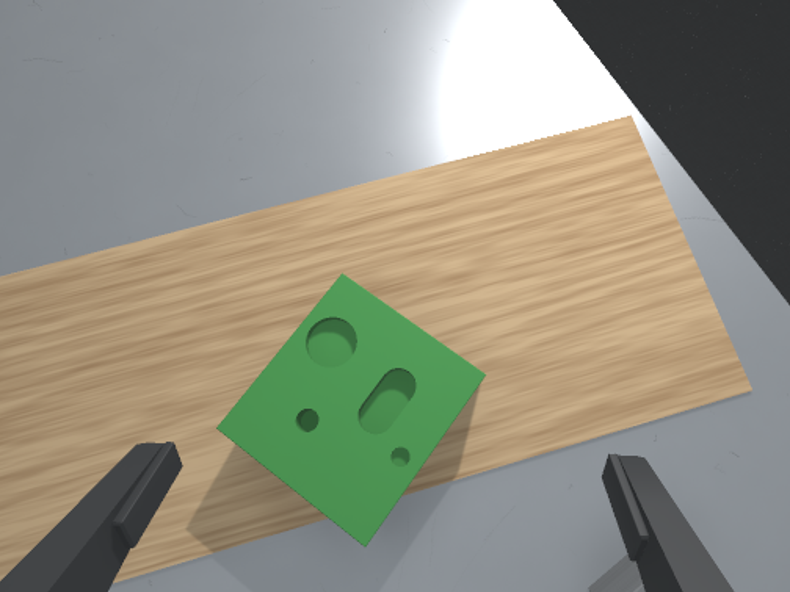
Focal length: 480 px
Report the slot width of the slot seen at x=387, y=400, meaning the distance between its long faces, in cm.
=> 2
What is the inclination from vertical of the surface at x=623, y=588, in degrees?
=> 1
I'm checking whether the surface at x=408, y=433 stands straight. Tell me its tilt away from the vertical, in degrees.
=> 90
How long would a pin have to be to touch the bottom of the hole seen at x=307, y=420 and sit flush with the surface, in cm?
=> 1
